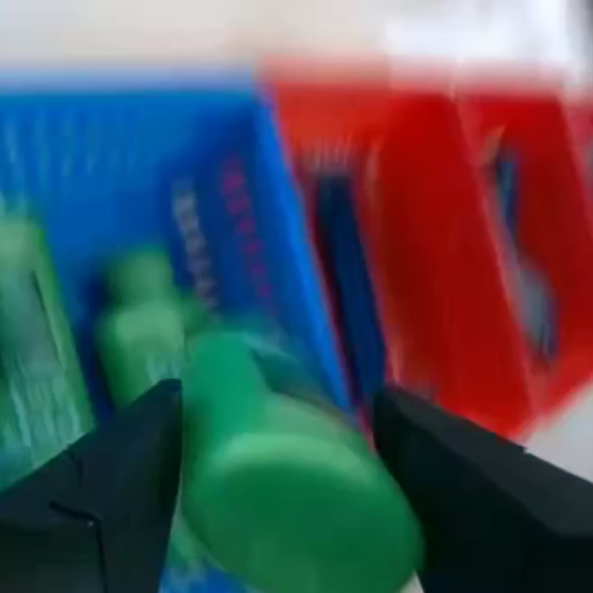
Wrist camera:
1. How far does the bright green bottle at column 266, row 448 sit from the gripper fingertips (m)? A rough figure will do. Return JSON.
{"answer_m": 0.03}
